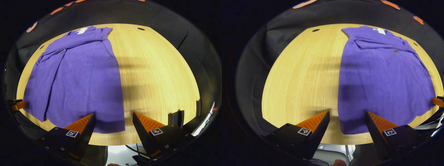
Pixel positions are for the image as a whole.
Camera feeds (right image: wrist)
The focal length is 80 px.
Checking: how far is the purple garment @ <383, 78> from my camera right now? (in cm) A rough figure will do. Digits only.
17
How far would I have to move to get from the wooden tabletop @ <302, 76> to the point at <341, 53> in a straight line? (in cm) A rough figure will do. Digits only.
16
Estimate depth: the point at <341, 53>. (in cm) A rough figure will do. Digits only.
24
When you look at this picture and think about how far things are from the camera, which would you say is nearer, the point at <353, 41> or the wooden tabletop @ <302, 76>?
wooden tabletop @ <302, 76>
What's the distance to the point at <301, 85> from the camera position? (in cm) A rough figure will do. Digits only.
21
